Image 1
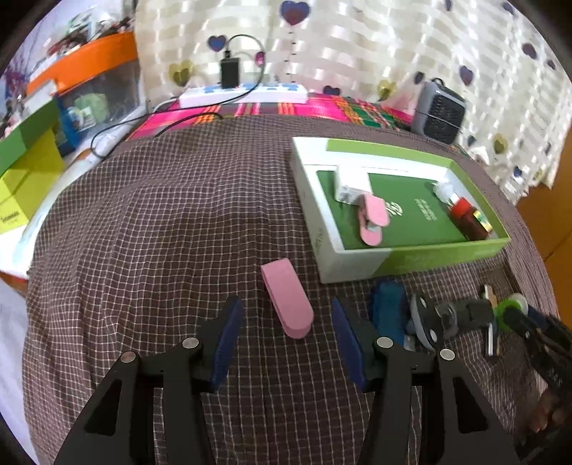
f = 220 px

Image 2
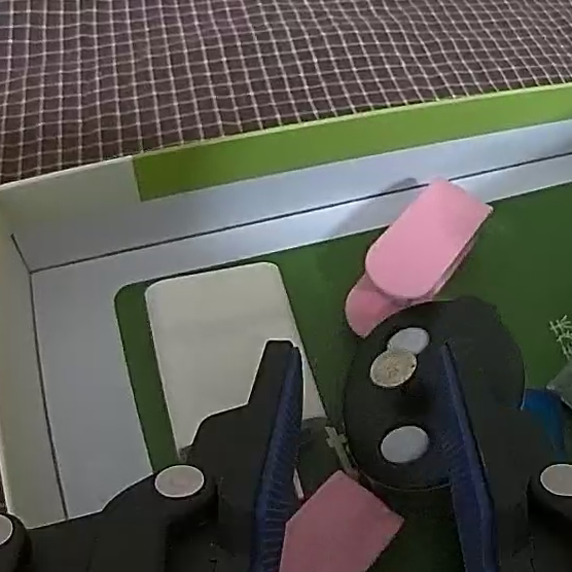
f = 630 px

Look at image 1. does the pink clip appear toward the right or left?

right

